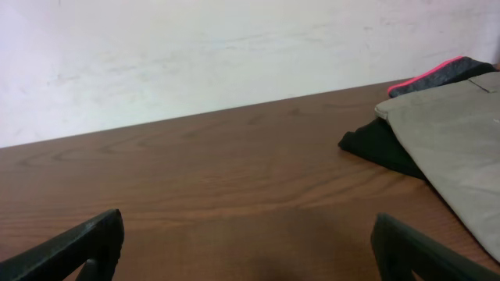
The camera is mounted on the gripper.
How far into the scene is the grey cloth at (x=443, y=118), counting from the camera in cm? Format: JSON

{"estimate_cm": 37.7}

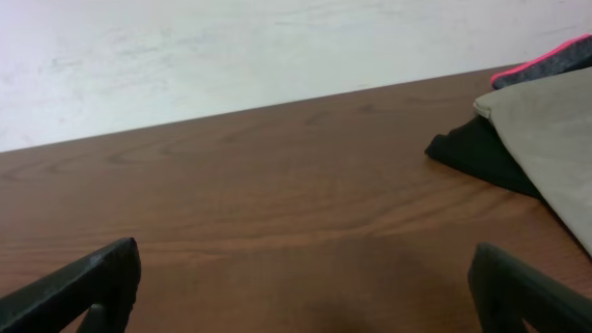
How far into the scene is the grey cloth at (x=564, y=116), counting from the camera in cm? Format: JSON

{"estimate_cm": 37.7}

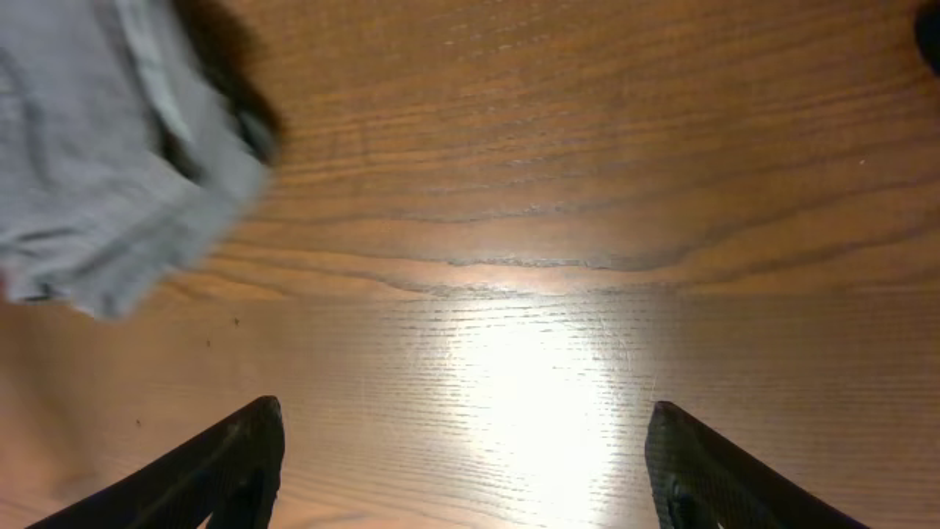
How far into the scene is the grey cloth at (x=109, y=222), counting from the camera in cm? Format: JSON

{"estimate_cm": 35.9}

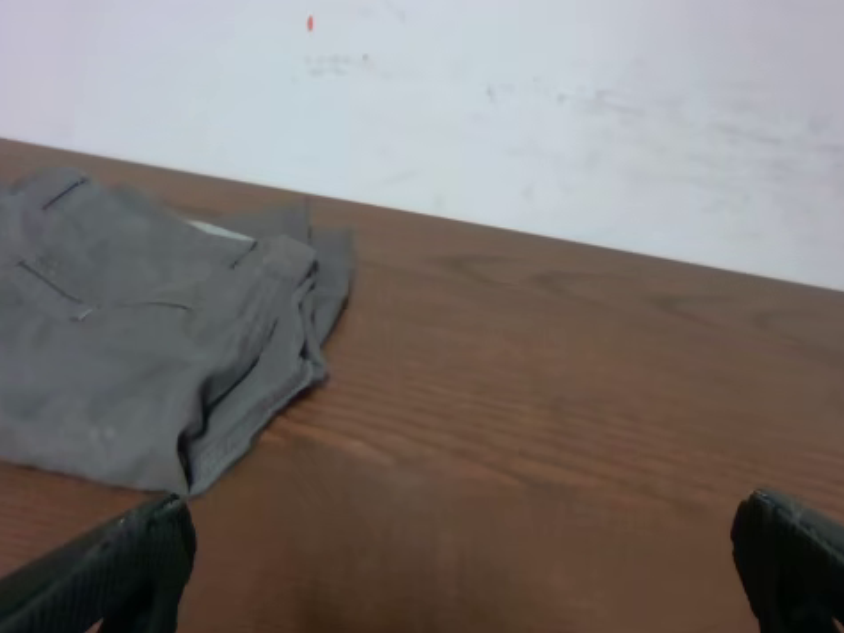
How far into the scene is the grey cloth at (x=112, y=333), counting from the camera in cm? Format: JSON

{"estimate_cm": 34.5}

